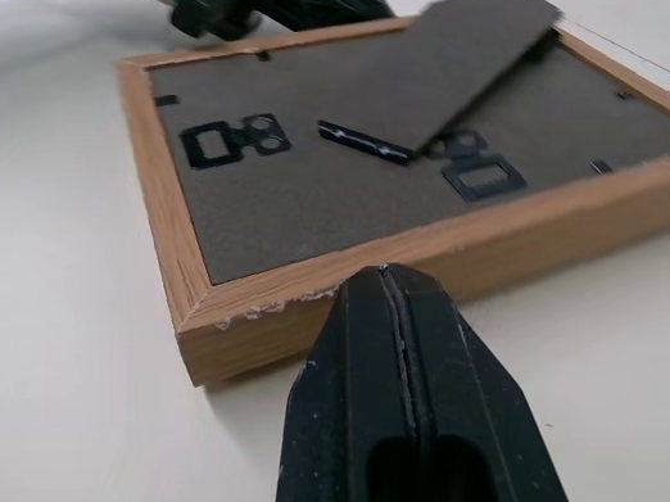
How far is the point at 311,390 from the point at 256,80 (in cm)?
13.7

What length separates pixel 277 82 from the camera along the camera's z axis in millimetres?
177

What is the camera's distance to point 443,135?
0.156 meters

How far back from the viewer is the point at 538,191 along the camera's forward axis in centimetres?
13.9

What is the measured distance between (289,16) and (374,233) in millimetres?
146

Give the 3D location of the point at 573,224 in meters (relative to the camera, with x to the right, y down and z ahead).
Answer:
(0.065, -0.007, 0.137)

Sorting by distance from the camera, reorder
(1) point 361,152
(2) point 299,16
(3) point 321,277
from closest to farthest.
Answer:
(3) point 321,277, (1) point 361,152, (2) point 299,16

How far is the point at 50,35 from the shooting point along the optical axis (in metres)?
0.231

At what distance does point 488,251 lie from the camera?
0.416 ft

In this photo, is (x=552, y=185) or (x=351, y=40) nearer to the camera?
(x=552, y=185)

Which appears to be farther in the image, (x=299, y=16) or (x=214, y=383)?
(x=299, y=16)

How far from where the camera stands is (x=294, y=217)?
12.8 cm

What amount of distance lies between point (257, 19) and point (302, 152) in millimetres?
123

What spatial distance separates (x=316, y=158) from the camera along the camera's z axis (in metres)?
0.146

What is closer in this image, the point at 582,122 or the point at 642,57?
the point at 582,122

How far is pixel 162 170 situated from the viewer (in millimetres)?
137

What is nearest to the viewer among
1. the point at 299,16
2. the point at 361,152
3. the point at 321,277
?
the point at 321,277

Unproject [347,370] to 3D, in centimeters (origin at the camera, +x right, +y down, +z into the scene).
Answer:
(0.2, 1.5, 6.5)

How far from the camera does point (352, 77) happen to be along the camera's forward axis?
17.9cm

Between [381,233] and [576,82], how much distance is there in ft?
0.400

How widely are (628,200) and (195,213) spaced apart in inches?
4.75

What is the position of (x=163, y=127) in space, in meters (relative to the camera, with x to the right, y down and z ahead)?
(-0.053, -0.038, 0.154)

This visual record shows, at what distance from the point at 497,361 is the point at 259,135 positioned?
10.7 centimetres
